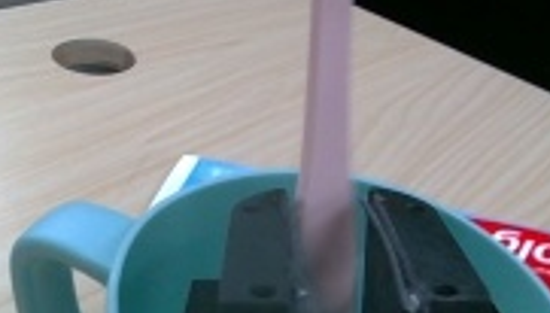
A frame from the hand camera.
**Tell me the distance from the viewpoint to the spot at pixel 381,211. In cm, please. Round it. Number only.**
10

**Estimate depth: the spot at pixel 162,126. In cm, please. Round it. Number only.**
35

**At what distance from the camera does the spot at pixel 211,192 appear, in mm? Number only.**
130

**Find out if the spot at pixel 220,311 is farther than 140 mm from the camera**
no

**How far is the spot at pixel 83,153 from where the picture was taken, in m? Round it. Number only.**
0.32

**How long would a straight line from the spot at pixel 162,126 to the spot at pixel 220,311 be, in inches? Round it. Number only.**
11

